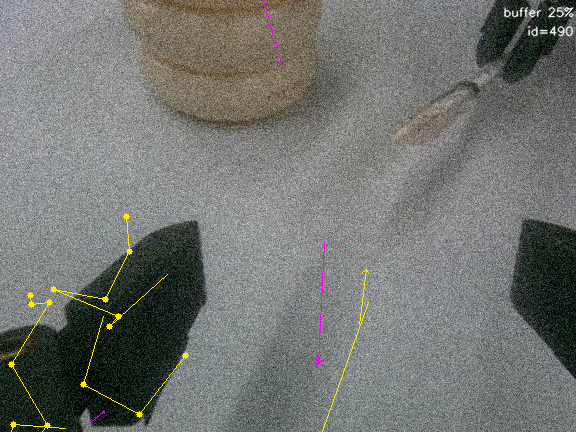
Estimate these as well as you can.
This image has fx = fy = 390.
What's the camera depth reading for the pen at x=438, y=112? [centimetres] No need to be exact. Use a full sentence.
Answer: The distance between the lens and the pen at x=438, y=112 is 17 cm.
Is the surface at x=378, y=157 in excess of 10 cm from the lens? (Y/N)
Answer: Y.
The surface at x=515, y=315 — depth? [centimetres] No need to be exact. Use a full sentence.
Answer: Looking through the camera, the surface at x=515, y=315 is about 16 cm away.
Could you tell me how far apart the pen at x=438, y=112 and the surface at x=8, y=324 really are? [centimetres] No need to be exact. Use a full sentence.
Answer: The straight-line distance between the pen at x=438, y=112 and the surface at x=8, y=324 is 20 cm.
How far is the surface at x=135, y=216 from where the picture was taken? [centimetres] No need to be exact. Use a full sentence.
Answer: The camera sees the surface at x=135, y=216 at a depth of 19 cm.
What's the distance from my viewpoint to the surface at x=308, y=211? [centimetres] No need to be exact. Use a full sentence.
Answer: Along the camera's viewing axis, the surface at x=308, y=211 is 19 cm out.
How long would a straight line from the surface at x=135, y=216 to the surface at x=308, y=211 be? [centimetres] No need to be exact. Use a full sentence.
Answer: The distance from the surface at x=135, y=216 to the surface at x=308, y=211 is 8 cm.
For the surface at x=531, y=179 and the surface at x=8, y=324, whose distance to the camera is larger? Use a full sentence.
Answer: As for the surface at x=531, y=179 and the surface at x=8, y=324, the farther away is the surface at x=531, y=179.
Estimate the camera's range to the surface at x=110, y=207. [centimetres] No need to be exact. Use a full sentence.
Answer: The camera's distance to the surface at x=110, y=207 comes out to 19 cm.
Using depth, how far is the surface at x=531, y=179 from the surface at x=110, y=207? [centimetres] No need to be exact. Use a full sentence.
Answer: The surface at x=531, y=179 and the surface at x=110, y=207 sit about 22 cm from each other.
